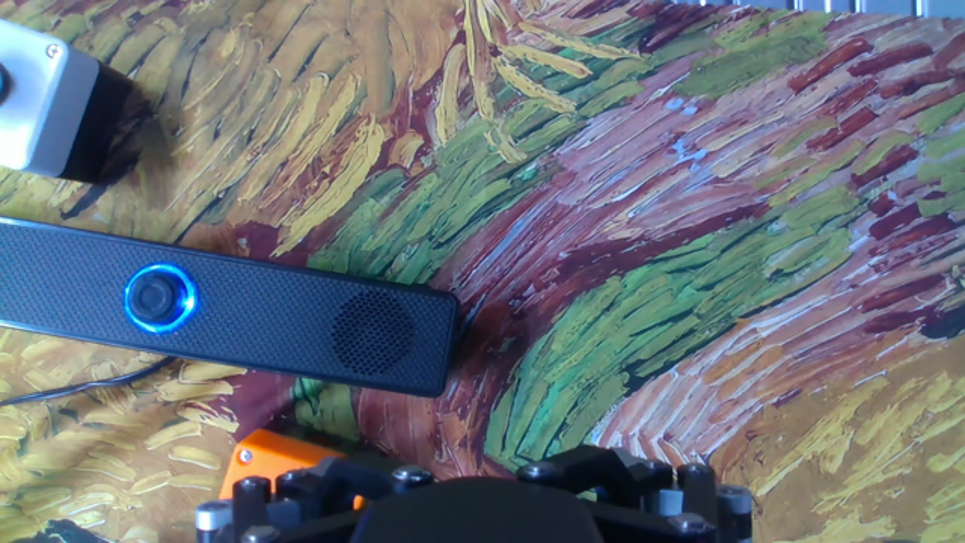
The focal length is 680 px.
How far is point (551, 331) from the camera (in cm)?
42.2
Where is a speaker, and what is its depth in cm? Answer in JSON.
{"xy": [95, 287], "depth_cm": 36.4}
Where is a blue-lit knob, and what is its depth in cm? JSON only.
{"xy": [159, 291], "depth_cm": 35.9}
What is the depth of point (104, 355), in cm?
41.9
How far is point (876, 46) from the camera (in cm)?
42.6
